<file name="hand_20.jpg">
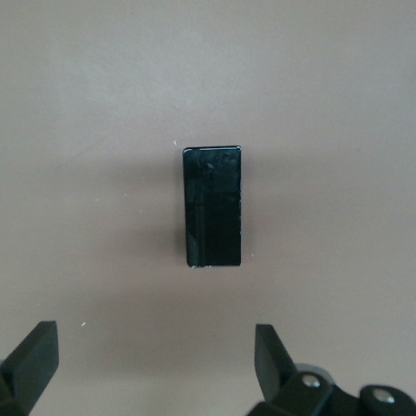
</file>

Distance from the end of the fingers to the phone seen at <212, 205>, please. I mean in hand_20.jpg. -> 10.9 inches, roughly.
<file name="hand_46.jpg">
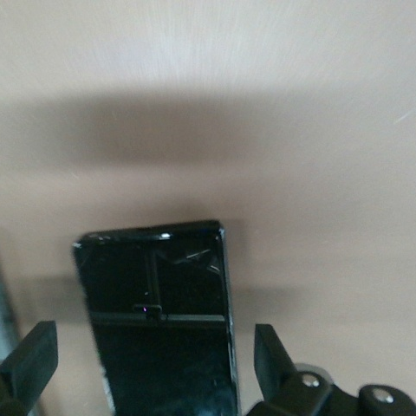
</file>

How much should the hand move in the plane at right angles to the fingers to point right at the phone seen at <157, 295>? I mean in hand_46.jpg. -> Translate 0.0 inches left and 0.7 inches up.
